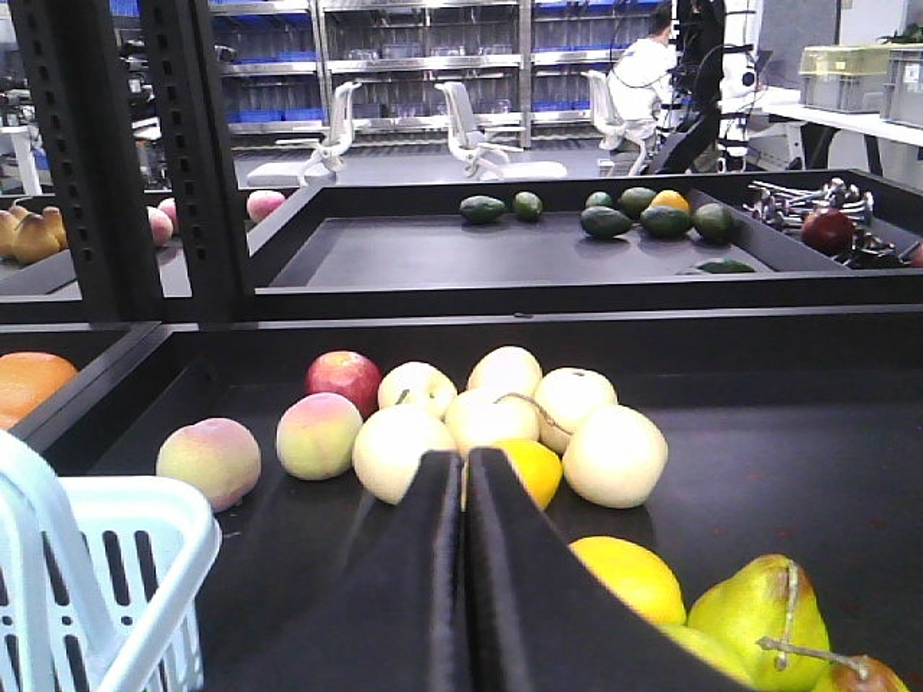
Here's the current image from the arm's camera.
Gripper needs to face the basket at (107, 558). What's the shift across and up/down? (in mm) A rough figure will do. 178 to the left; 174 down
Is the basket at (107, 558) beyond where the jaws end up after a 100 millimetres advance along their pointing direction? True or false? True
